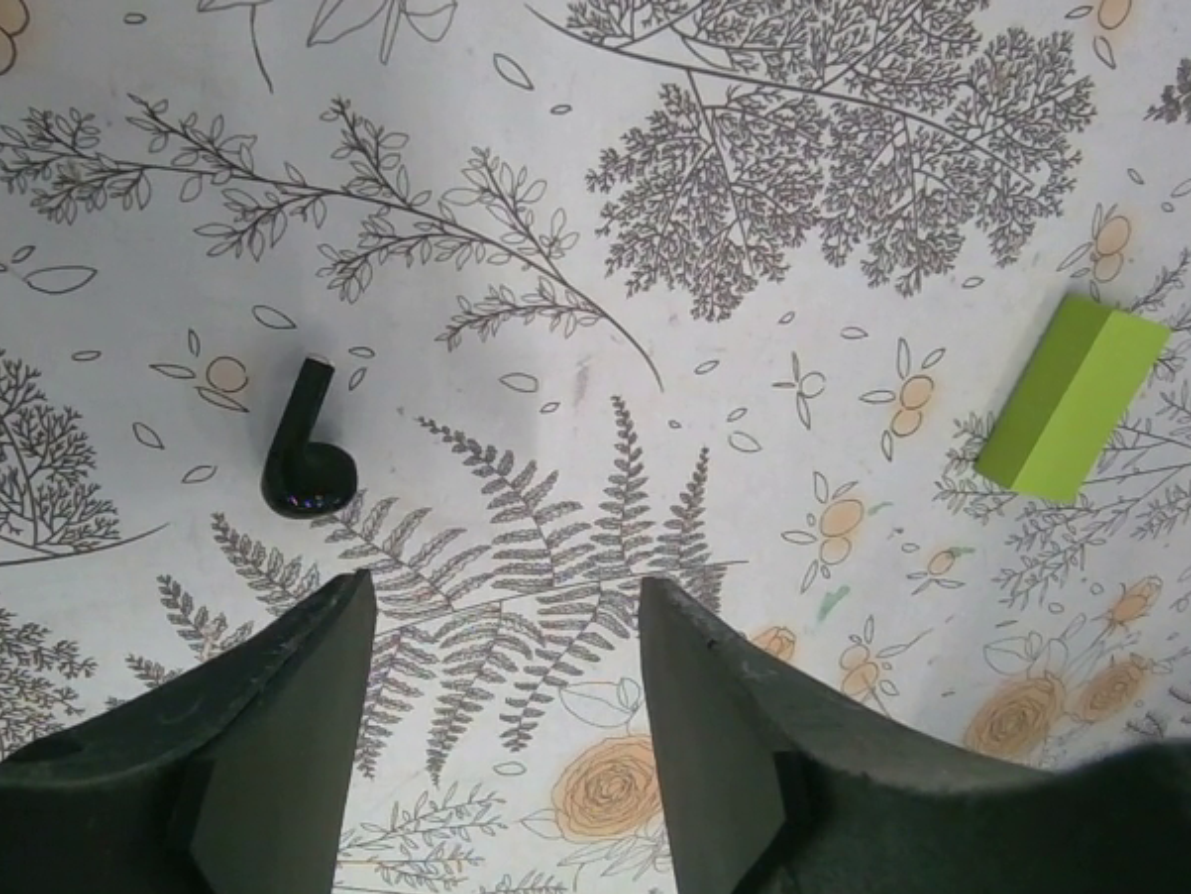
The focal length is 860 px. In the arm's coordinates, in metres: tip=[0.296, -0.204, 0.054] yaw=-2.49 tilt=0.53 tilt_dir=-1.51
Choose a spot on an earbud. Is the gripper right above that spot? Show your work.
Earbud: pixel (310, 476)
Spot straight below the gripper: (445, 491)
Error right in the image ≈ -0.028 m
Error up in the image ≈ 0.009 m
Image right, in the arm's axes = (cos(yaw), sin(yaw)) = (cos(-2.49), sin(-2.49)) = (-0.795, -0.606)
Image up, in the arm's axes = (-sin(yaw), cos(yaw)) = (0.606, -0.795)
Move = error right × image right + error up × image up = -0.028 × (-0.795, -0.606) + 0.009 × (0.606, -0.795) = (0.028, 0.010) m
New position = tip + move = (0.296, -0.204) + (0.028, 0.010) = (0.324, -0.194) m
Length of the move = √(0.028² + 0.010²) = 0.030 m
Lined up (within 0.02 m)? 0.030 ≥ 0.02, so no
